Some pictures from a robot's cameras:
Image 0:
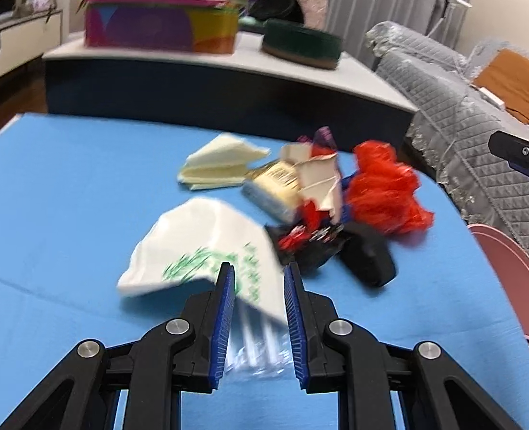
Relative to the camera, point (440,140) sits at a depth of 97.9 cm.
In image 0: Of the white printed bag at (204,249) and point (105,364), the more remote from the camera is the white printed bag at (204,249).
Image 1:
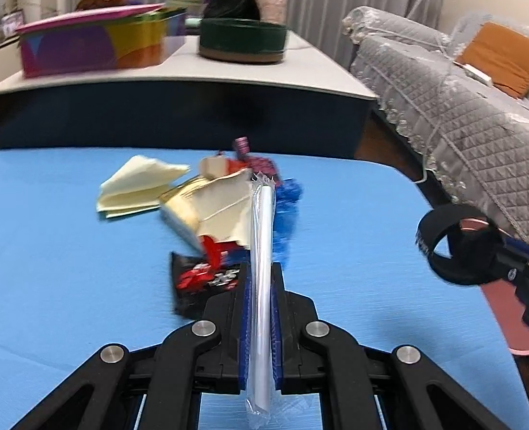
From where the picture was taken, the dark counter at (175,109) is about 34.1 cm away.
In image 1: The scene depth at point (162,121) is 34.8 cm.
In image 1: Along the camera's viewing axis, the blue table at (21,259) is 20.7 cm out.
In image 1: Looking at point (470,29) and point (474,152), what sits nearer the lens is point (474,152).
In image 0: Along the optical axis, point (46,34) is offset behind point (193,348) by 100.4 cm.
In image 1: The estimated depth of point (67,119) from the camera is 32.7 cm.
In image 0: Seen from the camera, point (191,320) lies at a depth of 8.5 cm.
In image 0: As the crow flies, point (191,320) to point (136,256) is 13.4 cm.
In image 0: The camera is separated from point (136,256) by 19.9 cm.
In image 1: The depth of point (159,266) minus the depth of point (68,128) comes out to -9.9 cm.
